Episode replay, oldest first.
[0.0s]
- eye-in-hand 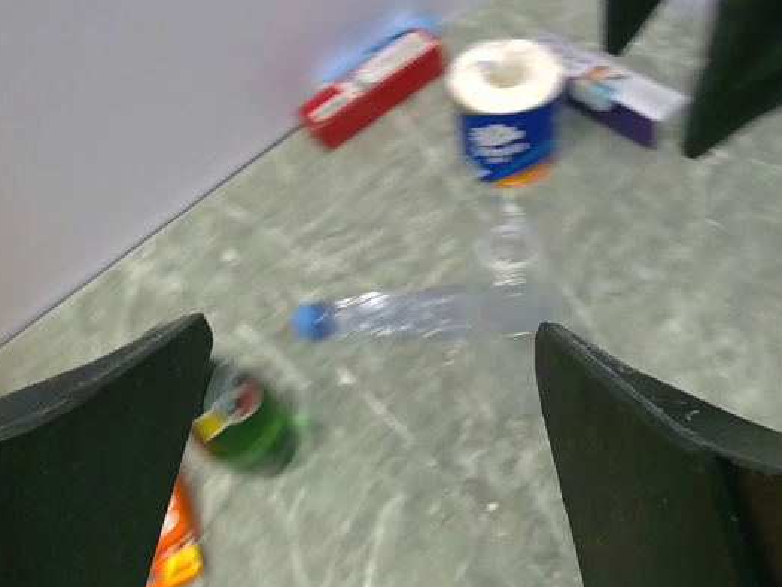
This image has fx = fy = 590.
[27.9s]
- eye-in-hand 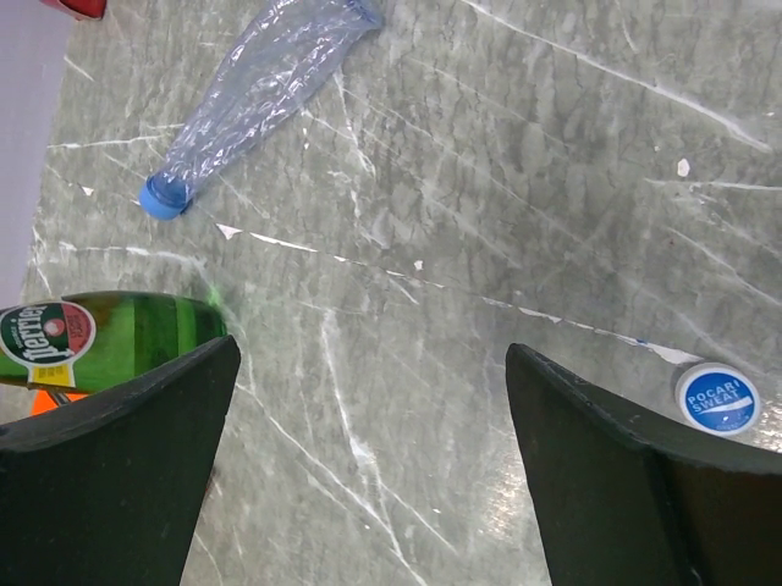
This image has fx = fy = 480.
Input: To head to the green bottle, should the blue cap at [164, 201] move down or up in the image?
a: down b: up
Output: a
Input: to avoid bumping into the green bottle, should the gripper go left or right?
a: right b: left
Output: a
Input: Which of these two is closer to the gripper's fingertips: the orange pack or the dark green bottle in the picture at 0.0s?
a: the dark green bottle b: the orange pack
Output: a
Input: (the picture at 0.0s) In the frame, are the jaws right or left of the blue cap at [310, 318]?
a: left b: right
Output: b
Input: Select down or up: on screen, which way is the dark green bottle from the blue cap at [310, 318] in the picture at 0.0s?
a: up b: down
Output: b
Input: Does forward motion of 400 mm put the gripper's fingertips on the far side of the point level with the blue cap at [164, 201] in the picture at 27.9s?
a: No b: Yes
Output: b
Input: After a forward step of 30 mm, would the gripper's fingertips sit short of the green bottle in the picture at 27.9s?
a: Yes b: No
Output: a
